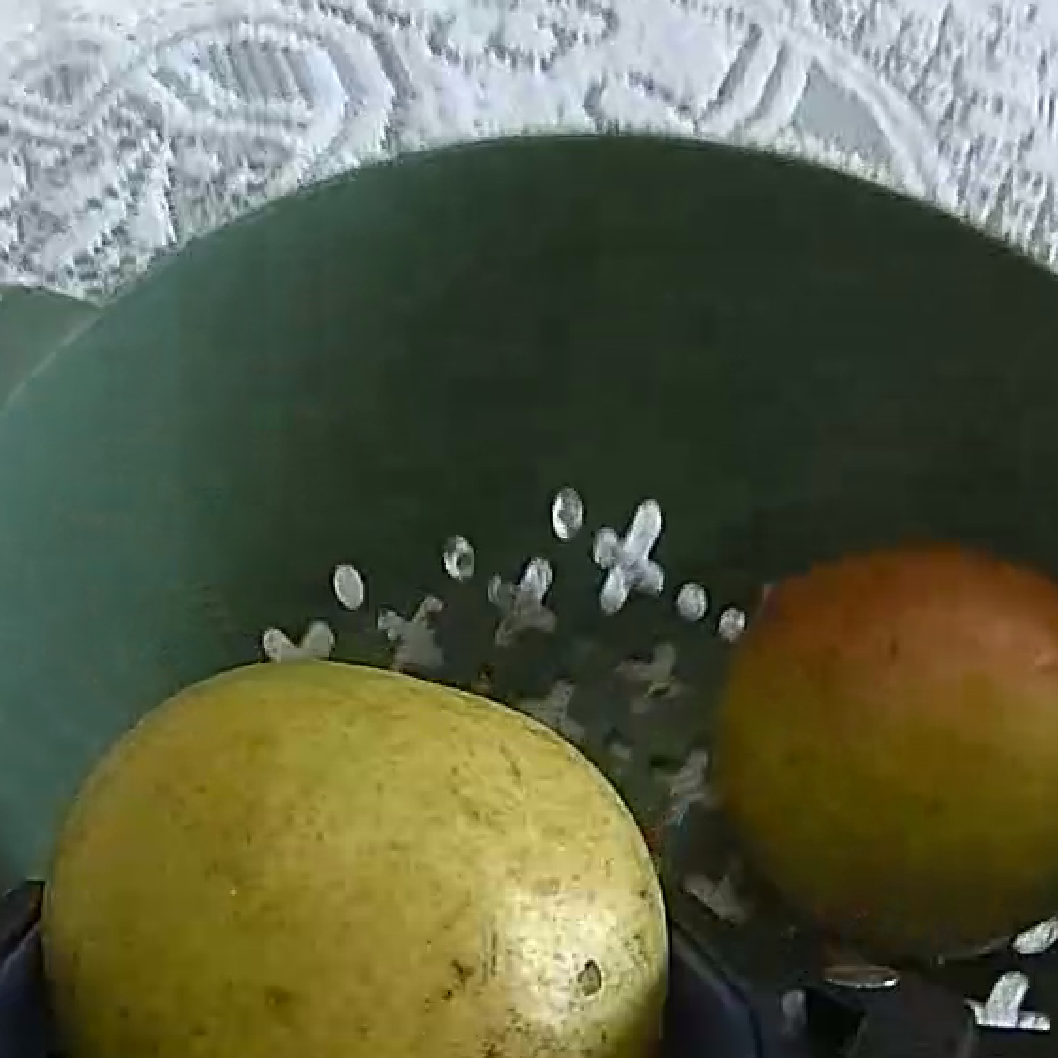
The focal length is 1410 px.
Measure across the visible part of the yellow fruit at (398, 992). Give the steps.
Real size ≈ 5.5 cm
Edge pixels: (44, 921), (656, 1044)
Apparent size = √((656 − 44)² + (1044 − 921)²) = 624 px
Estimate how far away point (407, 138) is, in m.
0.31
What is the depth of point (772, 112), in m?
0.32
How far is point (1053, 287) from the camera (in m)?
0.19
